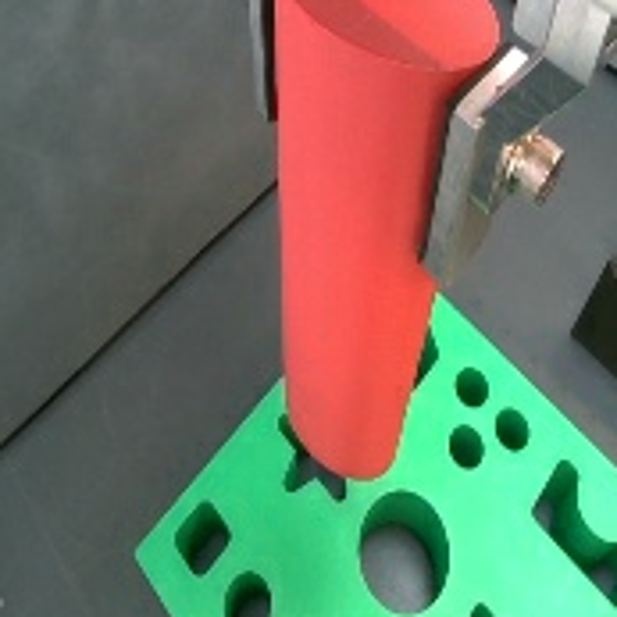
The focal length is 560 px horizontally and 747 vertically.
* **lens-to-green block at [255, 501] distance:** 13.3 inches
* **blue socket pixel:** no blue socket in view
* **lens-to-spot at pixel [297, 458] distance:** 14.9 inches
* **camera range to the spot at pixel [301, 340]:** 7.1 inches
